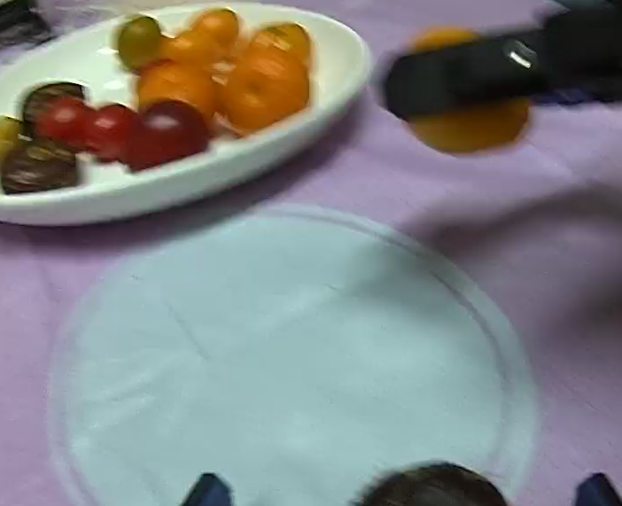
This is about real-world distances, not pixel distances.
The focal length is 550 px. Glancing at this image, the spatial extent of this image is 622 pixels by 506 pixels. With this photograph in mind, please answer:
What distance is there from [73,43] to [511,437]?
38.3 cm

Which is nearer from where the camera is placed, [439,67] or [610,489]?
[610,489]

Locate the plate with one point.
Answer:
(340, 83)

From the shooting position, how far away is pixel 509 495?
134mm

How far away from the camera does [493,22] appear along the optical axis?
41.2cm

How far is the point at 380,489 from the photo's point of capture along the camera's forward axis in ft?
0.37

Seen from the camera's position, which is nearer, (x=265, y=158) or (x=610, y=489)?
(x=610, y=489)

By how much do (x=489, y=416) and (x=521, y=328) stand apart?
0.131 ft

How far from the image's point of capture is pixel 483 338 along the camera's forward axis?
17.8cm

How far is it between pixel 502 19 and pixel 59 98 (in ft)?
1.16

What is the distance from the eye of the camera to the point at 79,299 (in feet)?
0.66

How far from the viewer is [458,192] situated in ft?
0.78

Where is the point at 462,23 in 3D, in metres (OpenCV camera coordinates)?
(0.116, -0.192, 0.407)

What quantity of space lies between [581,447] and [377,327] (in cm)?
7.9

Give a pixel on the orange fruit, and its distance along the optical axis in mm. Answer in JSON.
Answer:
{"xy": [473, 132], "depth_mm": 136}

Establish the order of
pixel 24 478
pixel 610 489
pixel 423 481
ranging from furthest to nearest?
pixel 24 478
pixel 423 481
pixel 610 489

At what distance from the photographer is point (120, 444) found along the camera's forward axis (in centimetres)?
15.4

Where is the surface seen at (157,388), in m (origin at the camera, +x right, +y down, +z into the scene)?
(-0.051, 0.042, 0.170)

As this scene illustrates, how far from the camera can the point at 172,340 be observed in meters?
0.18

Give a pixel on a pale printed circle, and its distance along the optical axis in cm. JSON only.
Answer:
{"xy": [296, 349], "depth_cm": 17.9}
